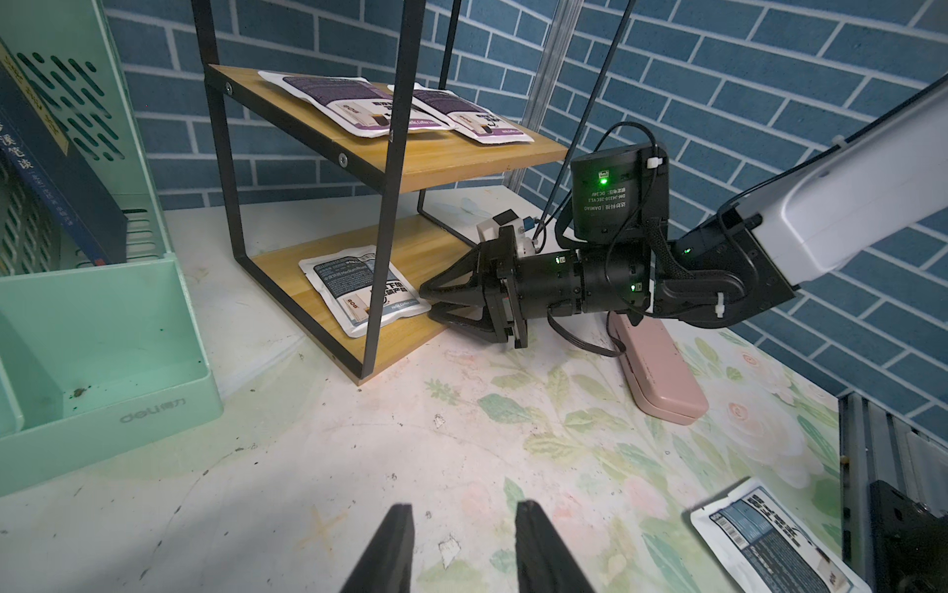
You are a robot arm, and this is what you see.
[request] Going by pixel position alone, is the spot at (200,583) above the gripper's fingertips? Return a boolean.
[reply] false
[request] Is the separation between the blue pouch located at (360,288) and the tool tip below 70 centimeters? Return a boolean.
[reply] true
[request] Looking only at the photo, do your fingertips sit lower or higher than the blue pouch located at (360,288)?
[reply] lower
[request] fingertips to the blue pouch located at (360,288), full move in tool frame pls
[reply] left 10.8 centimeters, then down 4.3 centimeters, then forward 25.9 centimeters
